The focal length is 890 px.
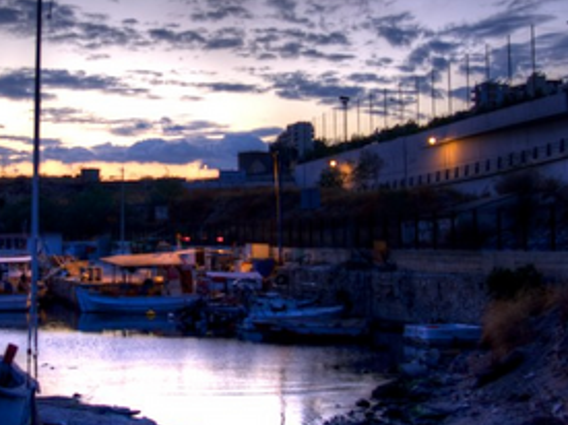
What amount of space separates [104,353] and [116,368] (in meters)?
4.61

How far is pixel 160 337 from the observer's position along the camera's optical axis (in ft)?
149

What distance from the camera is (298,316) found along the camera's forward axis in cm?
4523

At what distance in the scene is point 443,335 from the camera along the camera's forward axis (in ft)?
112

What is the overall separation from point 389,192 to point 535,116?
622 inches

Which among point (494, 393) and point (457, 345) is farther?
point (457, 345)

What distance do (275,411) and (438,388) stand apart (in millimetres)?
4747

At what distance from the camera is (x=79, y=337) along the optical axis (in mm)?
44347

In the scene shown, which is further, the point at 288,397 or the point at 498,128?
the point at 498,128

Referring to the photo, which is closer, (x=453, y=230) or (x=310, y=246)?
(x=453, y=230)

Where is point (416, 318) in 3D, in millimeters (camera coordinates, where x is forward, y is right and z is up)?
(47538, 6716, -5493)

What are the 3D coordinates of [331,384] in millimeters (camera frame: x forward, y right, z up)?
(30254, 1522, -5738)

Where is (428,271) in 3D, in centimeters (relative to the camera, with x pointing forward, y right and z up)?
(4840, 749, -309)

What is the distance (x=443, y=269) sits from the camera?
47.3 metres

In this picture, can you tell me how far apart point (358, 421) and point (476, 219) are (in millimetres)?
33773

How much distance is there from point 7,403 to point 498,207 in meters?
49.3

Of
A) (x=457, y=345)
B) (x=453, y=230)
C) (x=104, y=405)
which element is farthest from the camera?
(x=453, y=230)

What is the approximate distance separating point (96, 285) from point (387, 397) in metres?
34.2

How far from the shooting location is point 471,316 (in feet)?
140

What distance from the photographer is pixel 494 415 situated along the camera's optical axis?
20703 mm

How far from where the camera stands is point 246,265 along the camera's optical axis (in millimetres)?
67594

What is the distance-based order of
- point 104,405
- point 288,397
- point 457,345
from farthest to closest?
point 457,345 > point 288,397 > point 104,405

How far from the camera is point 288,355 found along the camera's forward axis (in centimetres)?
3846
